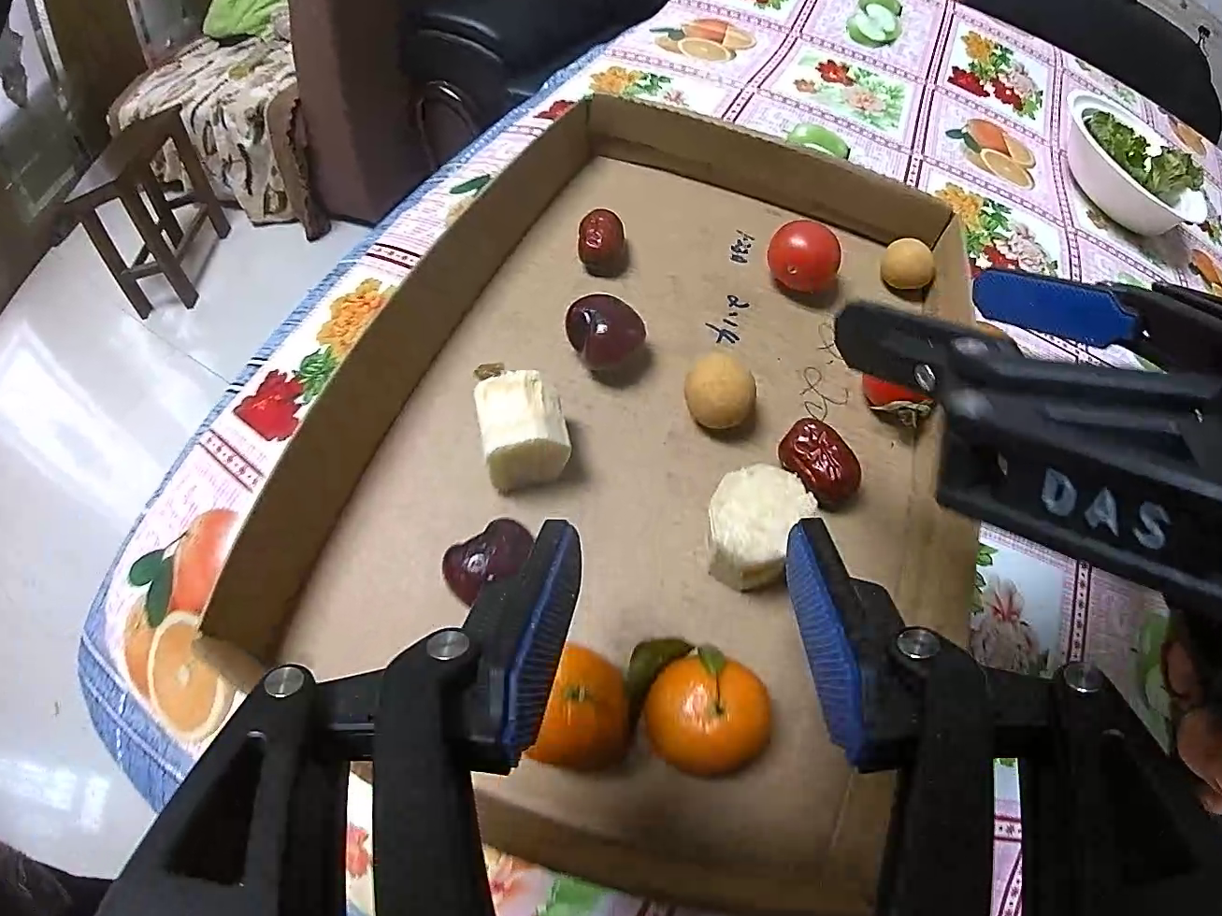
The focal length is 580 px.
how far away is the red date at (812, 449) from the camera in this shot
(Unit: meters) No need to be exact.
about 0.19 meters
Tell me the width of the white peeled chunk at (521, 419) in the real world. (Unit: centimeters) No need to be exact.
about 3 centimeters
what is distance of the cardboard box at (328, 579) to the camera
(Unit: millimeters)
about 161 millimeters
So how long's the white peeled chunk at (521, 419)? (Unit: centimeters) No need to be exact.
about 4 centimeters
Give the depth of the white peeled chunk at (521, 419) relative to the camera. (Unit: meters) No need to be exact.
about 0.17 meters
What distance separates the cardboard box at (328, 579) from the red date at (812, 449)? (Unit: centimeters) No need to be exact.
about 17 centimeters
